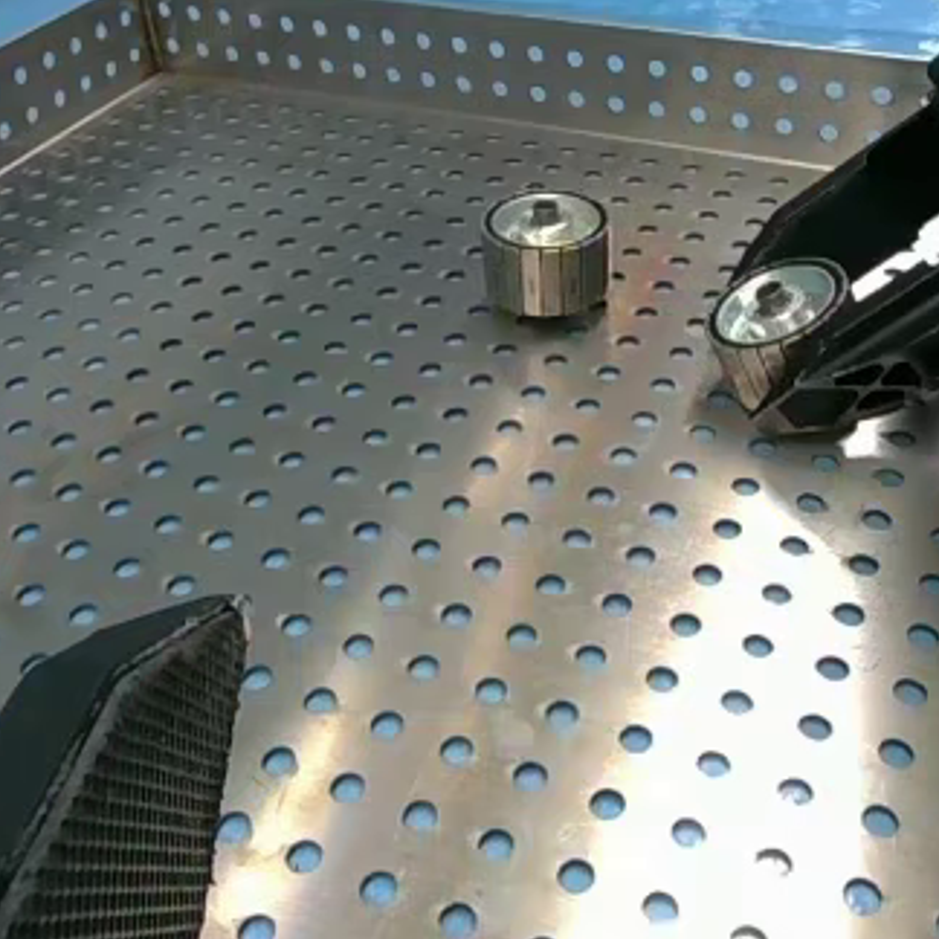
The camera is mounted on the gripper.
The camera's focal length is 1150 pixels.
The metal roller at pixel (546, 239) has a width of 3 centimetres.
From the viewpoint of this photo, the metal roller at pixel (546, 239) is 30 centimetres away.
